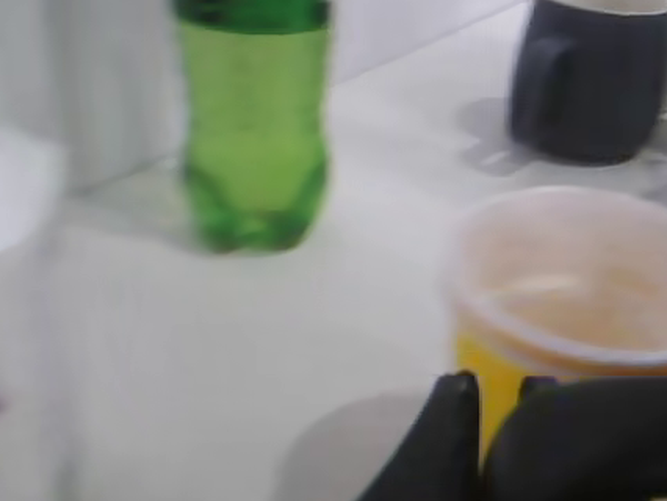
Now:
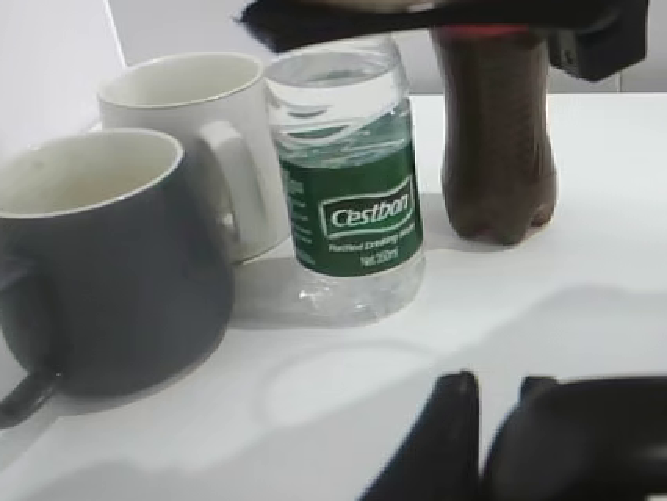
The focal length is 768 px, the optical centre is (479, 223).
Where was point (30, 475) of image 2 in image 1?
[522, 183]
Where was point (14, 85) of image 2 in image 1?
out of view
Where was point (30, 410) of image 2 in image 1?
[533, 142]
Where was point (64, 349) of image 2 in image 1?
[560, 111]
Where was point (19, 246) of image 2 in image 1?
[568, 27]
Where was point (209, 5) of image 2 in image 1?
out of view
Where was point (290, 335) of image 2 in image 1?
out of view
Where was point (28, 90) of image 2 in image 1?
out of view
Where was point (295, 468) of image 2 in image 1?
out of view
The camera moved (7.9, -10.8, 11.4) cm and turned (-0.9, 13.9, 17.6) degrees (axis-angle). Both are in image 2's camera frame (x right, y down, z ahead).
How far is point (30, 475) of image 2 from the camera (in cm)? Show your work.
In image 1: (522, 183)
Lens distortion: small
Corrected for the turn = (522, 183) rotated by (0.9, -13.9, -17.6) degrees = (320, 188)
Disparity in x = 320 − 30 = 290 px
Pixels from centre = 320 − 479 = -159 px
Depth = (focal length × move right − pixels from centre × move ahead) / disparity = (768 × 7.9 − (-159) × 11.4) / 290 = (6067.2 − (-1812.6)) / 290 = 7879.8 / 290 = 27.2 cm
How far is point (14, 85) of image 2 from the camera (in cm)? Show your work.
In image 1: out of view, so can't triangulate
Depth by eye ≈ 49.5 cm
